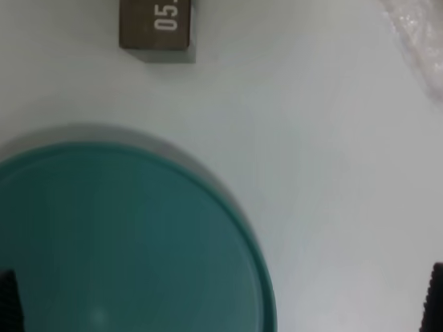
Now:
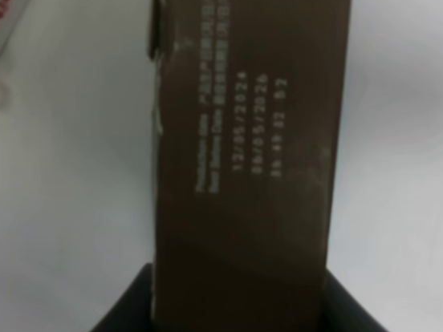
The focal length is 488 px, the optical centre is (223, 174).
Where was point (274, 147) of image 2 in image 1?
out of view
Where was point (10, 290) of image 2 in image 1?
[28, 58]
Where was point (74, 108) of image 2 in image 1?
out of view
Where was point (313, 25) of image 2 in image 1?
out of view
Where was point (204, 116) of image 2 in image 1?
out of view
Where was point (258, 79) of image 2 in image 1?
out of view
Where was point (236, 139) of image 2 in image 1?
out of view
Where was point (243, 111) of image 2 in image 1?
out of view
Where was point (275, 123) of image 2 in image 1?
out of view
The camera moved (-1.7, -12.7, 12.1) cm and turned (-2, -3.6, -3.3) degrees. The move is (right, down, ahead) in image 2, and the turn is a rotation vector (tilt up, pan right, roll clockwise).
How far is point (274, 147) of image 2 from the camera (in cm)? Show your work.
Same point in image 1: out of view, so can't triangulate
Estimated depth: about 8.5 cm
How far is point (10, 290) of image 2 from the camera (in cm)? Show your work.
Same point in image 1: (28, 58)
Lens distortion: small
Without the rotation = (28, 58) rotated by (2, 3.6, 3.3) degrees = (68, 33)
Parallax in y = 33 - 290 = -257 px
Pixels from centre = 33 - 174 = -141 px
Depth = (focal length * move down - pixels from centre * move ahead) / parallax = (488 * (-12.7) - (-141) * 12.1) / (-257) = (-6197.6 - (-1706.1)) / (-257) = -4491.5 / (-257) = 17.5 cm
